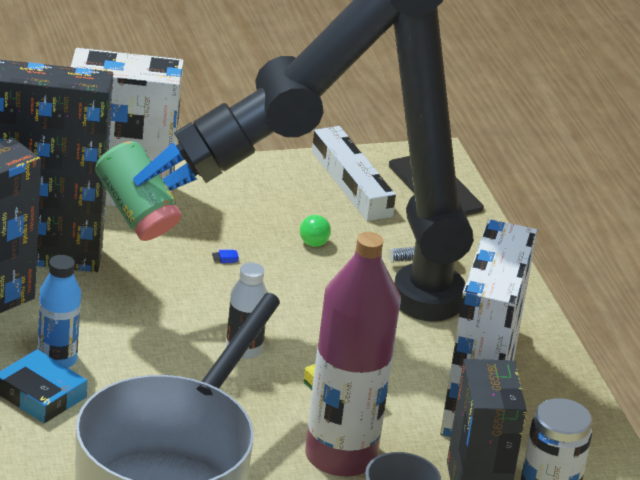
### In this picture, how far from the camera is the plug seen at x=226, y=256?
3.2 m

### In this picture, how far from the camera is pixel x=32, y=414?
2.9 m

### In this picture, how far from the camera is the bottle seen at x=60, y=312?
3.0 m

### In this picture, how far from the camera is the box seen at x=353, y=173?
3.4 m

